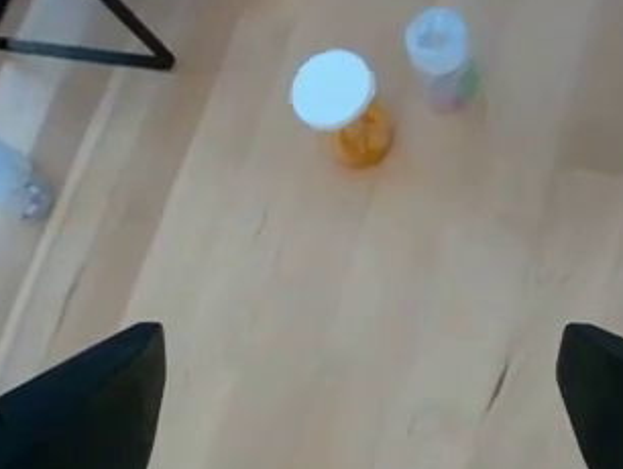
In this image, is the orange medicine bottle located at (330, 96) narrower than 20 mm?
no

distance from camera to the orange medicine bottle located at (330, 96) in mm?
around 353 mm

